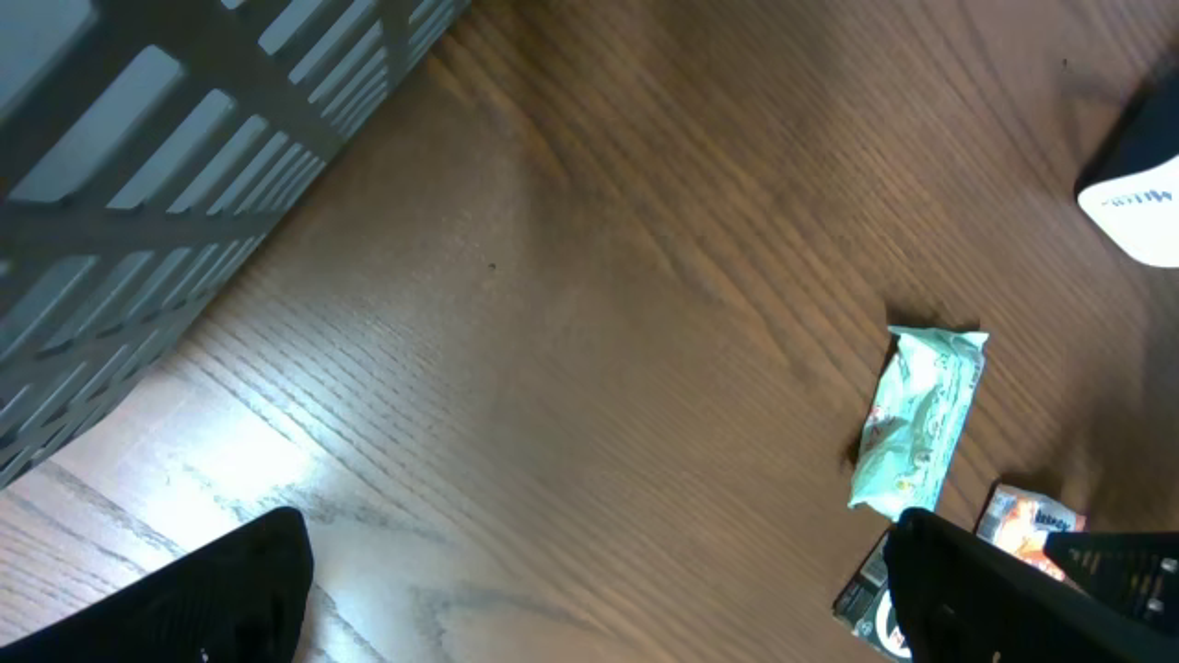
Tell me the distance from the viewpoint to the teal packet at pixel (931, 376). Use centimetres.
33.3

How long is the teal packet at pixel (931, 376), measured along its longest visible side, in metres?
0.110

